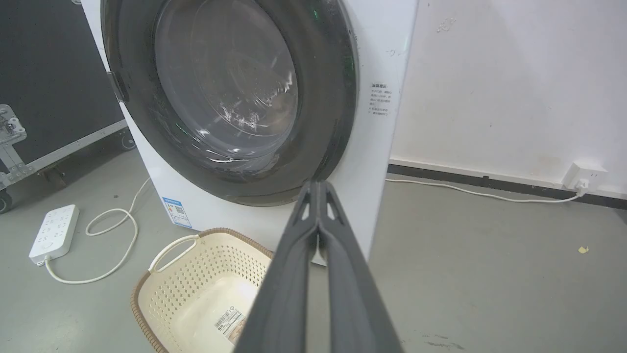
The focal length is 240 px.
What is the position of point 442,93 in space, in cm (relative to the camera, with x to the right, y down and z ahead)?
(43.6, -27.5, 79.8)

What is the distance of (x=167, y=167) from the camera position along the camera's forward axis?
0.607 meters

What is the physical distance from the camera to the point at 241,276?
61.8cm

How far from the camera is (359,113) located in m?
0.377

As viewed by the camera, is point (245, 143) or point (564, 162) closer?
point (245, 143)

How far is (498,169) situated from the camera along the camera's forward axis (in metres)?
0.872

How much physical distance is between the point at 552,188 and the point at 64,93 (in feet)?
6.198

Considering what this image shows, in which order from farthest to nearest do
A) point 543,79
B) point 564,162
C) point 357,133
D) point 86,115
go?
point 86,115, point 564,162, point 543,79, point 357,133

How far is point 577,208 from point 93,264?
63.62 inches

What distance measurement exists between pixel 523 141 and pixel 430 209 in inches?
15.41

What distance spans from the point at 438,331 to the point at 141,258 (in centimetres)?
80.6

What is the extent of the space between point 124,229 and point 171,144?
48.4 centimetres

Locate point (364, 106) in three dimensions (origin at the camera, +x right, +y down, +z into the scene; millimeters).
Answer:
(80, -106, 369)

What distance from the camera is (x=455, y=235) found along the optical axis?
0.746 metres

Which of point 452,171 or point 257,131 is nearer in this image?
point 257,131

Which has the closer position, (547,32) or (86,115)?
(547,32)

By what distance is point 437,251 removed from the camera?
699 mm

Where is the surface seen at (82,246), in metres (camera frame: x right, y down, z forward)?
(-0.729, 0.225, 0.726)

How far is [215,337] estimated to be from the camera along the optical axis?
0.510 m

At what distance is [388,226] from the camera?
0.783 m

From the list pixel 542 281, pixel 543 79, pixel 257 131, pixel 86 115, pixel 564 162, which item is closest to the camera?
pixel 257 131

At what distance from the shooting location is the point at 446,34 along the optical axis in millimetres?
710

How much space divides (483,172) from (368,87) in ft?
2.582
